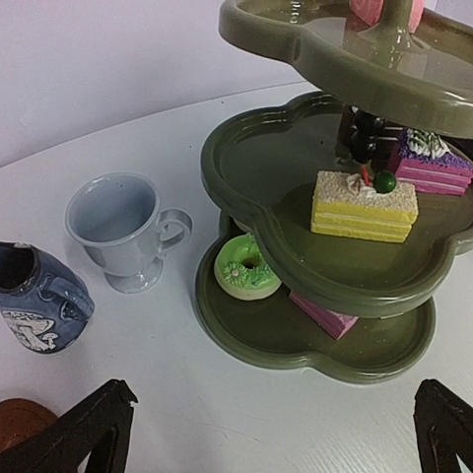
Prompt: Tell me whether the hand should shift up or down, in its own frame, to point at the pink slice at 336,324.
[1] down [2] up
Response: 1

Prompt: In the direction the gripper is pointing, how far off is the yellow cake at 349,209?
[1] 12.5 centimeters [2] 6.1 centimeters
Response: 1

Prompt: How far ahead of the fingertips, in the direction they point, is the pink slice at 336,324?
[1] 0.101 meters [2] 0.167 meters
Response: 2

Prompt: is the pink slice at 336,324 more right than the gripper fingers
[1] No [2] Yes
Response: 2

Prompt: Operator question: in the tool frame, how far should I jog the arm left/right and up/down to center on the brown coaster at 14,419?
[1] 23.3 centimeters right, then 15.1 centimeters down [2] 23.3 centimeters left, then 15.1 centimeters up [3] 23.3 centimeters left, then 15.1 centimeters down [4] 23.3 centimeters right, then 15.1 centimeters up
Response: 3

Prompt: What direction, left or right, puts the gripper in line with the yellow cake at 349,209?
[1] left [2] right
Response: 2

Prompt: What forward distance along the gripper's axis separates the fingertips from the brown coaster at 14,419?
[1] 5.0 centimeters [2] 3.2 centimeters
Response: 1

